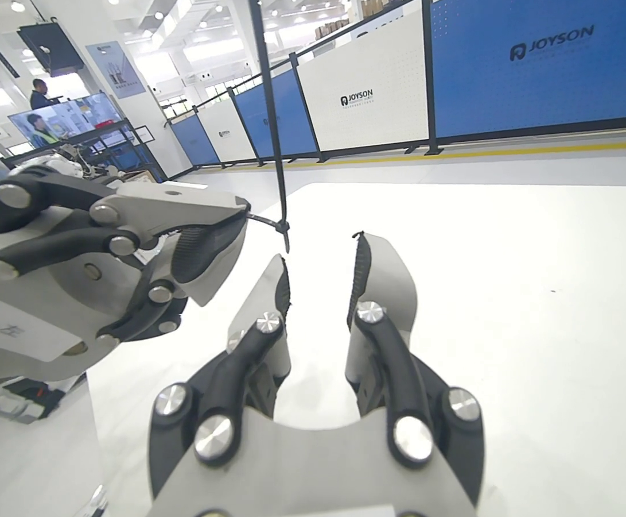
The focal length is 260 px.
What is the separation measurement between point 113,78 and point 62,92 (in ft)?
1.888

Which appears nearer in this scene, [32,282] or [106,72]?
[32,282]

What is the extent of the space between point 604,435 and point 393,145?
8.077 feet

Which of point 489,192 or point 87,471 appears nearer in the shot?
point 489,192

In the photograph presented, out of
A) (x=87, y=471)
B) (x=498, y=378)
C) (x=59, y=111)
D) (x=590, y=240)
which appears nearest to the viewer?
(x=498, y=378)

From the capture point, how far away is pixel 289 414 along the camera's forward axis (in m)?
0.229

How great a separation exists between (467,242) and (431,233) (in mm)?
50

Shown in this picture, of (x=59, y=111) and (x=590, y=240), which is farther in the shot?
(x=59, y=111)

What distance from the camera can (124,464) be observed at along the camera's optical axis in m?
0.252

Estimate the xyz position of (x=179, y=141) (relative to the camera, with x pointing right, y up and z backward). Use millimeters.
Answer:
(-2066, 1848, -4226)

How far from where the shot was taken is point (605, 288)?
204 mm

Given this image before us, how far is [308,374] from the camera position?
25.2 centimetres

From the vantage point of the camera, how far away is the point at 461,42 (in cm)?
144.6

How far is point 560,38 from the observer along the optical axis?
3.871ft

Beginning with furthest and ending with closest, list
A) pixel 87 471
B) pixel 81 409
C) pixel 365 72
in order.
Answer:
pixel 365 72
pixel 81 409
pixel 87 471

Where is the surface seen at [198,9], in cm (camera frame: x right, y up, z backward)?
(-181.5, 401.6, -427.0)

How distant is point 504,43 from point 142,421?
7.007 ft

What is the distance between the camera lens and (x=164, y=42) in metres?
4.416

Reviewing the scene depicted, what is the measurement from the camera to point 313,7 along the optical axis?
422.4cm

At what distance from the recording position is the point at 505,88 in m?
1.442

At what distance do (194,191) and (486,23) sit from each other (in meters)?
2.043

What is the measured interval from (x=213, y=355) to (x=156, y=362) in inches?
3.28

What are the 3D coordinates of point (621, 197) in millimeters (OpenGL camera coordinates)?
(366, 72, -268)
